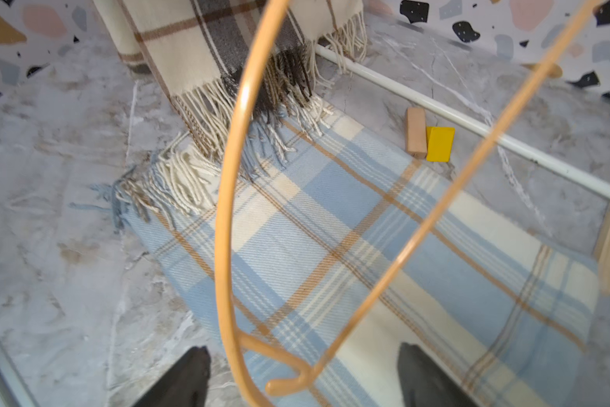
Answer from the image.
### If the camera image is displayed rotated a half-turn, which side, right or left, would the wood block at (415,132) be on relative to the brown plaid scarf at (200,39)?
left

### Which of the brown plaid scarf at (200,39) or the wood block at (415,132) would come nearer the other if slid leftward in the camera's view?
the wood block

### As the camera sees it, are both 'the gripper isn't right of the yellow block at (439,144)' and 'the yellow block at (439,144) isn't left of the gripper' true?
yes

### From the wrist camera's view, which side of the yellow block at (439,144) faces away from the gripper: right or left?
right

